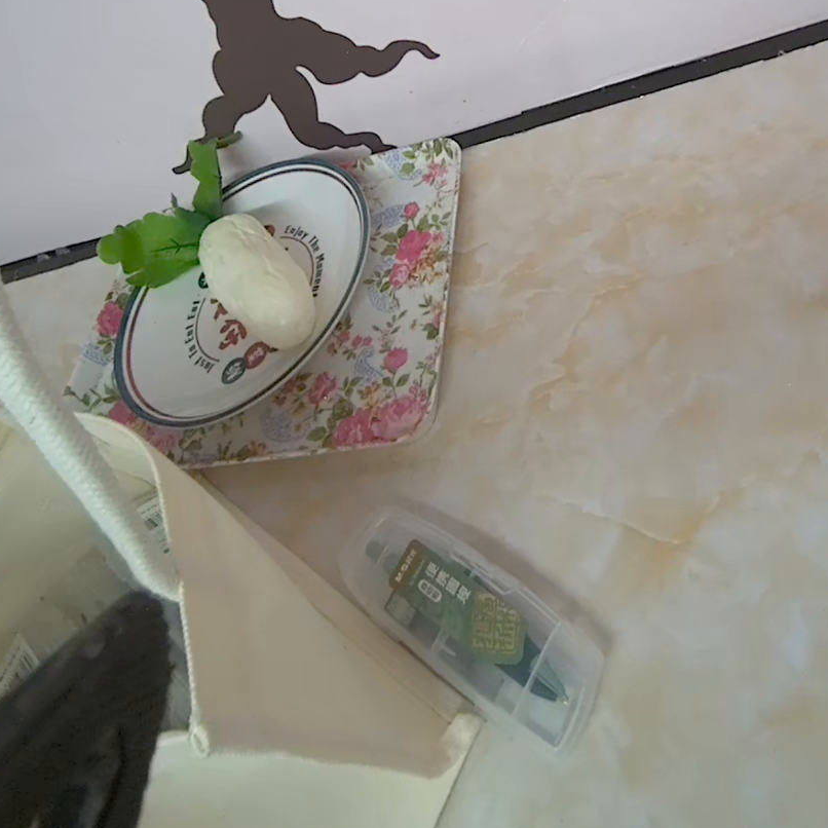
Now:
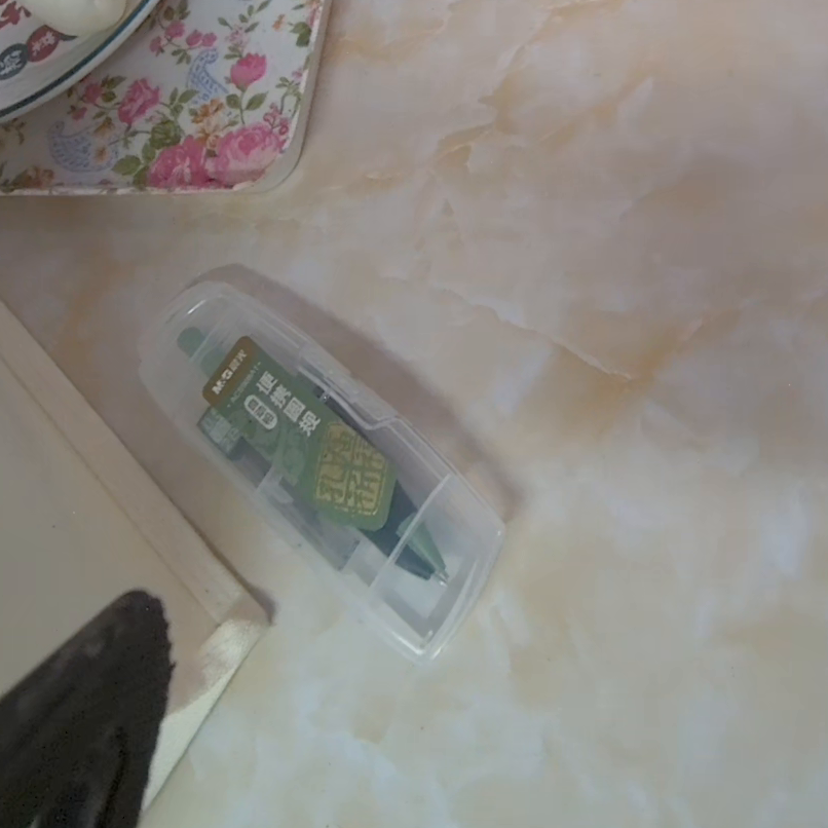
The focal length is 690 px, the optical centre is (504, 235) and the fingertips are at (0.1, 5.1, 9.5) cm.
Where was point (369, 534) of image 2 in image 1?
[511, 671]
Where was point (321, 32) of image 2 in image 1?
[444, 327]
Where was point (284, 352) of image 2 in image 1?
[441, 548]
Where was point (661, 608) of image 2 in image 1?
[717, 707]
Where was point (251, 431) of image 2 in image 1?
[424, 605]
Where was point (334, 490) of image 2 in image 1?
[485, 639]
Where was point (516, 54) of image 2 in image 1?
[574, 328]
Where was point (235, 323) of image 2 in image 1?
[405, 532]
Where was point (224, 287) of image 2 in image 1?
[394, 508]
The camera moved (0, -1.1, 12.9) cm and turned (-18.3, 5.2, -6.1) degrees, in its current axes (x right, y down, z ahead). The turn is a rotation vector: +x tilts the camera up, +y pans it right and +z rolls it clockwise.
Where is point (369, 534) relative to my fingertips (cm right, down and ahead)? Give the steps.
Match in image 1: (511, 671)
Lens distortion: small, but non-square pixels can throw off triangulation
Estimated depth ≈ 19.0 cm
Right of the camera ≈ -3.7 cm
Down from the camera ≈ 7.7 cm
Offset = (right, down, depth) - fingertips = (-3.7, 7.7, 19.0) - (0.1, 5.1, 9.5) = (-3.8, 2.6, 9.5) cm
If I closed now, would that point be between the fingertips? no
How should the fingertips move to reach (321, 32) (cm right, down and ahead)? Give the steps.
Match in image 1: (444, 327)
Lens distortion: small, but non-square pixels can throw off triangulation
Estimated depth ≈ 26.9 cm
Right of the camera ≈ -7.1 cm
Down from the camera ≈ -7.4 cm
Offset = (right, down, depth) - fingertips = (-7.1, -7.4, 26.9) - (0.1, 5.1, 9.5) = (-7.2, -12.5, 17.4) cm
If I closed now, would that point be between the fingertips? no
